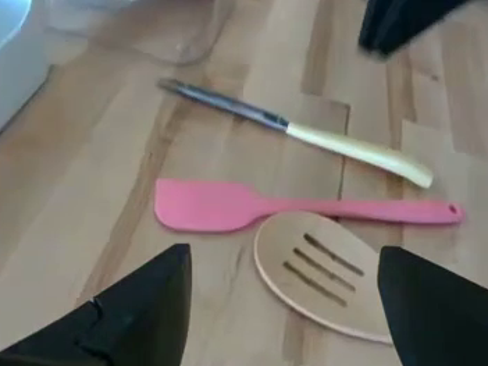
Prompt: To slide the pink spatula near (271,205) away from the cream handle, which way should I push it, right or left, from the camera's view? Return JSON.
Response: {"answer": "left"}

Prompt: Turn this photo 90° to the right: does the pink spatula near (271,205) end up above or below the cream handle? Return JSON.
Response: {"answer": "above"}

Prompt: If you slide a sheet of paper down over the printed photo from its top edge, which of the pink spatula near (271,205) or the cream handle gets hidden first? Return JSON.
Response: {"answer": "the cream handle"}

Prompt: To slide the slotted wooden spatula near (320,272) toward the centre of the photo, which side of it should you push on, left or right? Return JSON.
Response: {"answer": "right"}

